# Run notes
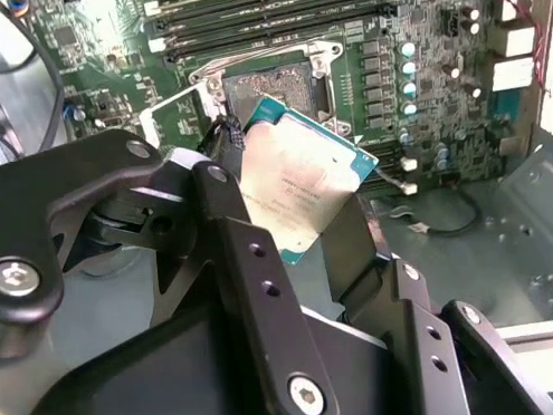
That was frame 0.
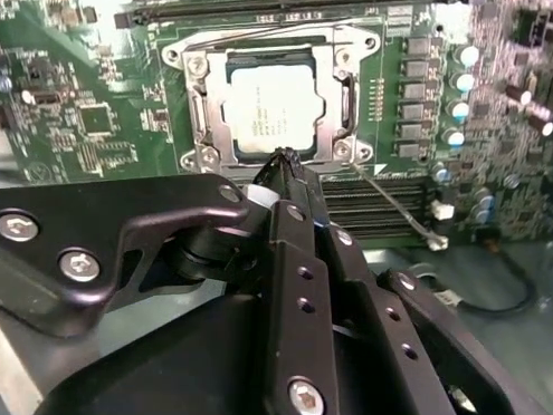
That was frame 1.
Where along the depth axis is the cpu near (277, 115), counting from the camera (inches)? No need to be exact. 9 in.
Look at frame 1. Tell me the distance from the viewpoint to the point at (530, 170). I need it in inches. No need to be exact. 10 in.
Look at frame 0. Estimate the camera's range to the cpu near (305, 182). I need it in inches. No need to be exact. 6 in.
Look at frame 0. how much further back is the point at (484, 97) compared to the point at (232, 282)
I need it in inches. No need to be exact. 9 in.
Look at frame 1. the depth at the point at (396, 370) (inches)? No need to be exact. 3 in.
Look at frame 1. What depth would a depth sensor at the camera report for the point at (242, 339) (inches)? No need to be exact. 3 in.
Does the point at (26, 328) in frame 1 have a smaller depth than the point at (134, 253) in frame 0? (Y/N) Y.
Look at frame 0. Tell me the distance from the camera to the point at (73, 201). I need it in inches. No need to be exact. 3 in.
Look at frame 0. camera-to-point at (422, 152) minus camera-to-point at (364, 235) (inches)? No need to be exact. 7 in.
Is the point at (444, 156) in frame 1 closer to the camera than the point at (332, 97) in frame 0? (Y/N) Y.
